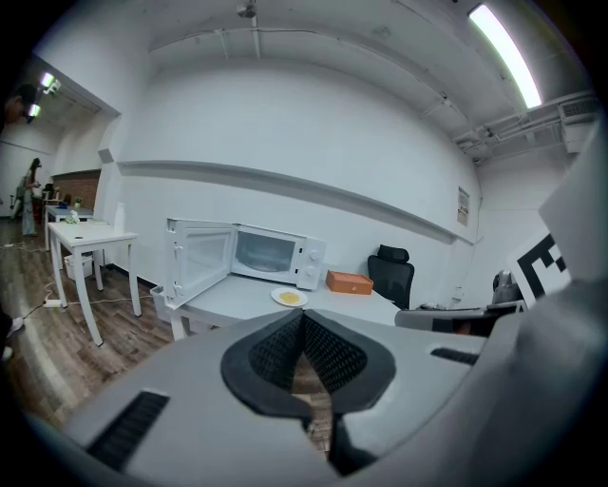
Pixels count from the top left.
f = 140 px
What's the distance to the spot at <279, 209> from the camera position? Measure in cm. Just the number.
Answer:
136.4
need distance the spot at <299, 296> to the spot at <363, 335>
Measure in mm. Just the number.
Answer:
568
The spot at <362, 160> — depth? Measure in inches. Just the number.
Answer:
50.0
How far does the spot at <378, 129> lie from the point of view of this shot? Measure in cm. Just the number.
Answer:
126.5
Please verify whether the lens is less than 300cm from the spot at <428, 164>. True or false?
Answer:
true
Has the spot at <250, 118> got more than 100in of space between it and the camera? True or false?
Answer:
false
